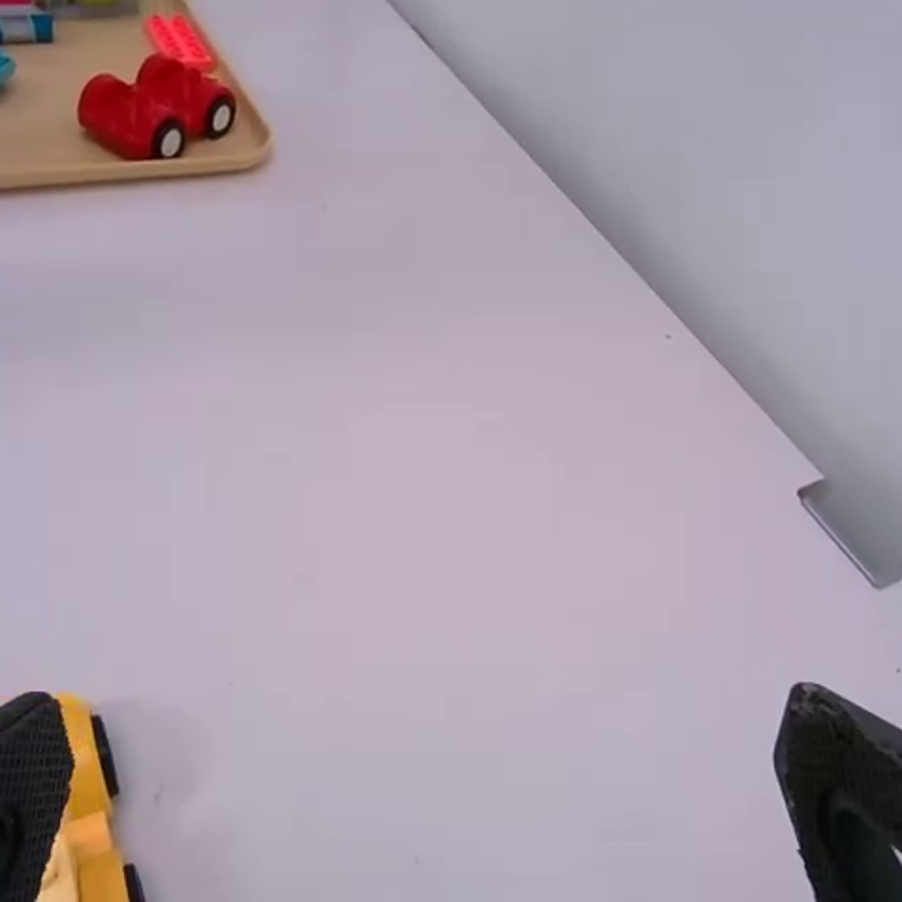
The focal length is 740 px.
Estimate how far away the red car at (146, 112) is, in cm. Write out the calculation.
True span ≈ 9.0 cm
Opposite edges: (89, 133), (223, 85)
Span in the image = √((223 − 89)² + (133 − 85)²) = 142 px
Distance from the camera = focal length × true span ÷ span in the image = 740 × 9.0 ÷ 142 = 46.9 cm
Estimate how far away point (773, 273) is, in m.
0.443
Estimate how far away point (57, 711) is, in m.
0.094
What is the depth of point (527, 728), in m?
0.291
